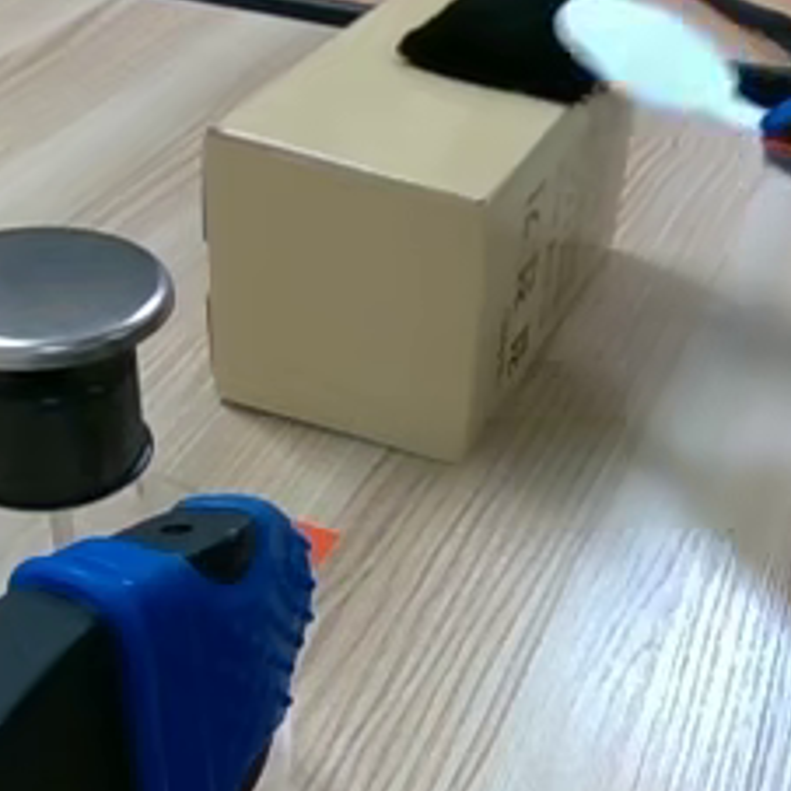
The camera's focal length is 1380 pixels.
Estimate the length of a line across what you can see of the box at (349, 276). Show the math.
Real size ≈ 13.6 cm
Edges: (253, 404), (490, 91)
Apparent size = √((490 − 253)² + (404 − 91)²) = 393 px
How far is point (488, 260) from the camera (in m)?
0.431
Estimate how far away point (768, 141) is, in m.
0.485
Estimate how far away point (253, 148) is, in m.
0.430
